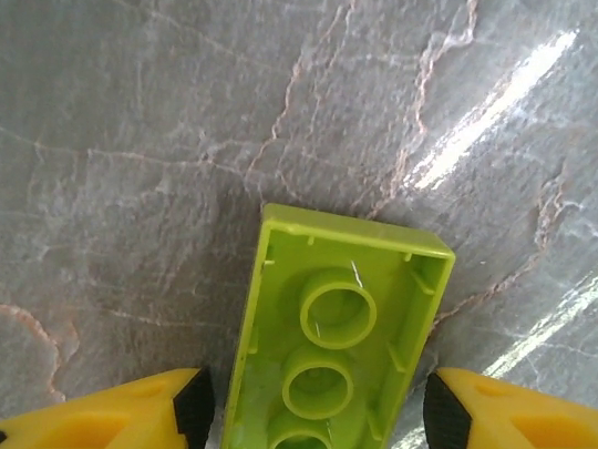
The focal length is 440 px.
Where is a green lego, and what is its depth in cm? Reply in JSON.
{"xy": [347, 291], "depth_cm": 7.8}
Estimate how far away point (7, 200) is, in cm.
7.5
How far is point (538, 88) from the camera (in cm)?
7.6
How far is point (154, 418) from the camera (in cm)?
6.7
